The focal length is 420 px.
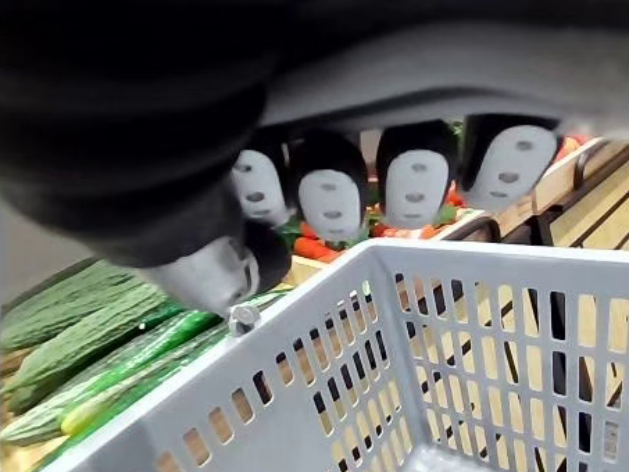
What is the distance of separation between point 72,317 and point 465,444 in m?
0.532

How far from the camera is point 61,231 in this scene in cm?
7.1

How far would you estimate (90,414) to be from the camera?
39.9 centimetres

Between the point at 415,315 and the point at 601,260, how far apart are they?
0.412 feet

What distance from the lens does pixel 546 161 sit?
3.28 inches

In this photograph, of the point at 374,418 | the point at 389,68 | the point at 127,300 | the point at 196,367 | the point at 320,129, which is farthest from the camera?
the point at 127,300

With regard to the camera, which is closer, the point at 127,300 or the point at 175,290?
the point at 175,290

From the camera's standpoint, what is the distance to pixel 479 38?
0.188 feet

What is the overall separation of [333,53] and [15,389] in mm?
562

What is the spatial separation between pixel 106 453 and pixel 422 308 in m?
0.226

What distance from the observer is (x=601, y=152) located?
918 millimetres

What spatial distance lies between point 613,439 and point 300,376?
0.628 feet

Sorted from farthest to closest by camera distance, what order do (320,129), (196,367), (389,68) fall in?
(196,367)
(320,129)
(389,68)

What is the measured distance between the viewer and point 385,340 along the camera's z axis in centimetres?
31.0

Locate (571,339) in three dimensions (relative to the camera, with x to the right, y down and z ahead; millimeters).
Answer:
(144, 58, 226)

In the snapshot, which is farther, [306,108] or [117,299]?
[117,299]

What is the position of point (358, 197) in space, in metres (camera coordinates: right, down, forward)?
(0.010, -0.009, 0.094)

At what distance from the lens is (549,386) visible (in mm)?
250

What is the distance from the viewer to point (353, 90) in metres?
0.067

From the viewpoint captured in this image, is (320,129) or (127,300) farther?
(127,300)

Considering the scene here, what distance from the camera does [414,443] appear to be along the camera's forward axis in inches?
12.80

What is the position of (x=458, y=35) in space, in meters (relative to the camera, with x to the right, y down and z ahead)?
(0.020, -0.028, 0.058)

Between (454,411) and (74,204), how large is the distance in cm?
30.9
